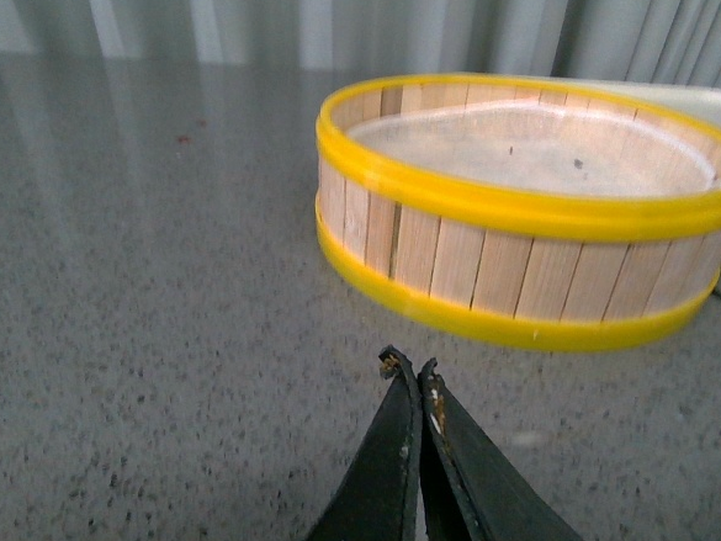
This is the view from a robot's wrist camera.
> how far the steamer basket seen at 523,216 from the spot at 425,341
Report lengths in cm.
6.6
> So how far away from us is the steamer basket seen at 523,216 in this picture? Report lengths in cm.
17.6
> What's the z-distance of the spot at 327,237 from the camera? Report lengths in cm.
25.3
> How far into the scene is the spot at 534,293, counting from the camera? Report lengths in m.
0.192
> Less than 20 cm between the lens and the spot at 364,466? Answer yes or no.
yes
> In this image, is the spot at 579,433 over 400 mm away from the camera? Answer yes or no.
no
